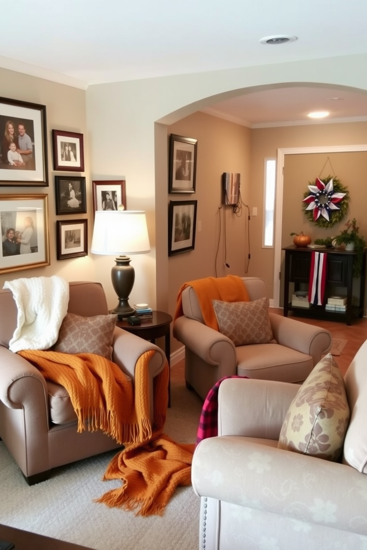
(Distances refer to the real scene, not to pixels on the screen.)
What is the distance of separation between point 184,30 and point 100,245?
1.41 meters

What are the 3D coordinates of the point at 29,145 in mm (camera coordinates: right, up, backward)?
(-1005, 844, -3236)

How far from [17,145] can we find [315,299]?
373 centimetres

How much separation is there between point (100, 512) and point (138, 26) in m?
2.31

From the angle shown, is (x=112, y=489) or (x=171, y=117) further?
(x=171, y=117)

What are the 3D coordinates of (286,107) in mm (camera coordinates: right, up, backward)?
(996, 1631, -4824)

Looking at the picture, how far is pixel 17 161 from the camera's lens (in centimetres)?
316

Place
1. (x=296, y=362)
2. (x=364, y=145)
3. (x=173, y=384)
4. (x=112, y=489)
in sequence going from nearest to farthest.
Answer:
(x=112, y=489) < (x=296, y=362) < (x=173, y=384) < (x=364, y=145)

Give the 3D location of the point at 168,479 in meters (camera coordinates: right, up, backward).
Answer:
(-0.08, -1.03, -2.50)

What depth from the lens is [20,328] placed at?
9.20 ft

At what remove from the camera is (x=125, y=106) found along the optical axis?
3.59 meters

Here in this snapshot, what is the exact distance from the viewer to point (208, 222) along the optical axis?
16.3ft

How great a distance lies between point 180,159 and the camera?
167 inches

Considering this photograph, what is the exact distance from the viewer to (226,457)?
5.38 feet

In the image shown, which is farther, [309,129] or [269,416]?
[309,129]

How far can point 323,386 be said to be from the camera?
5.90 feet

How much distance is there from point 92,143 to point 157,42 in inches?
49.3

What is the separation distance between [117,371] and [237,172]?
11.7 ft

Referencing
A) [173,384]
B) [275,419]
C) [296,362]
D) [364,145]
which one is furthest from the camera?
[364,145]

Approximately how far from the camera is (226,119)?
521cm

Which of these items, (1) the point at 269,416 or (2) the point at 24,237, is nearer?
(1) the point at 269,416

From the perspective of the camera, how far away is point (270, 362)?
3.10 meters

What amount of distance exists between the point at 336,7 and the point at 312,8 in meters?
0.10
